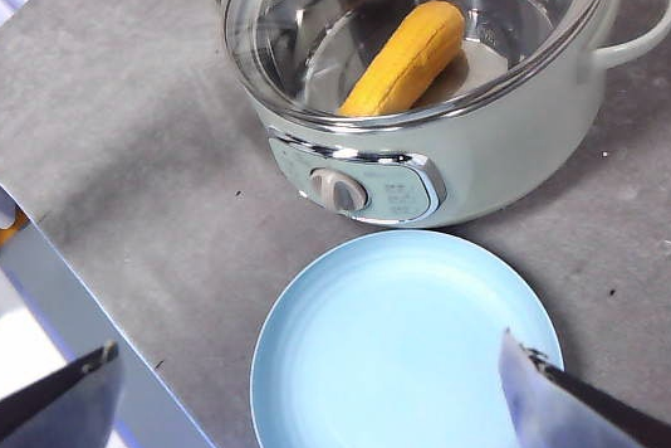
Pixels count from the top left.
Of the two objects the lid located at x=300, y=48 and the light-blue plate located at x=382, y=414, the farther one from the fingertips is the lid.
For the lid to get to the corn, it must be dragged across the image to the right.
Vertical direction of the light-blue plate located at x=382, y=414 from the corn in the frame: down
